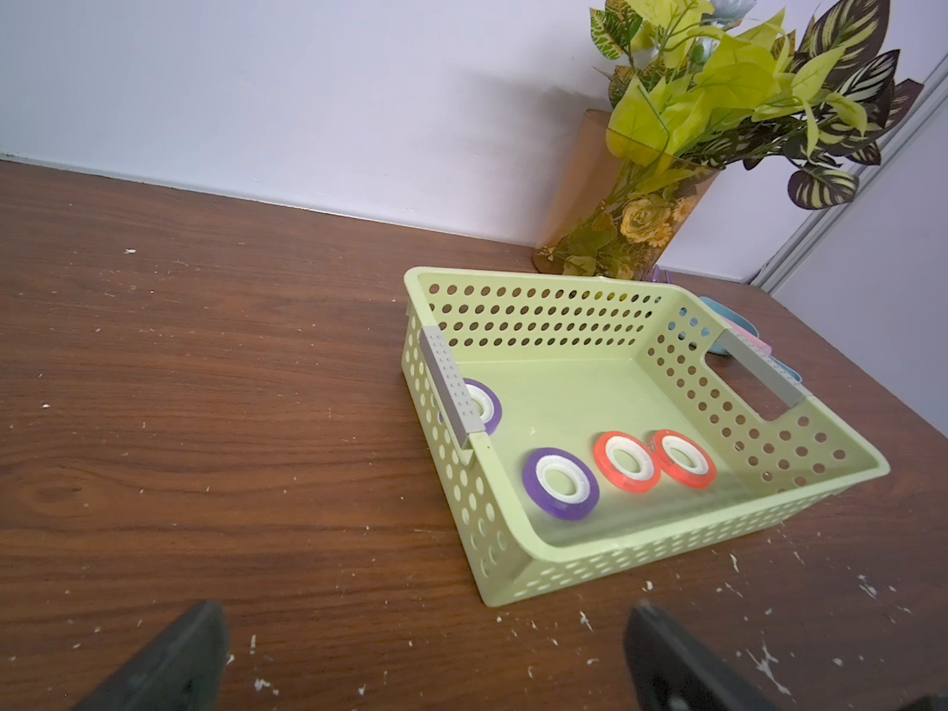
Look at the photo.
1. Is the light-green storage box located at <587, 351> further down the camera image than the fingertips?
No.
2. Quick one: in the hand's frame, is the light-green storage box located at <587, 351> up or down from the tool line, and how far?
Shift 0.071 m down.
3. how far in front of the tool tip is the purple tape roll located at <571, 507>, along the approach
About 0.147 m along the axis.
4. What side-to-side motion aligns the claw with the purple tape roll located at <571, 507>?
Estimate: 0.098 m right.
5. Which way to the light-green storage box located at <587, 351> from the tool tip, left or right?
Right, that's it.
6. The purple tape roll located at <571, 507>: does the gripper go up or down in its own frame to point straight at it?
Go down.
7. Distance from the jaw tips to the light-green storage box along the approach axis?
Looks like 0.322 m.
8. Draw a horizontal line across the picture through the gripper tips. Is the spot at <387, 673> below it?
Yes.
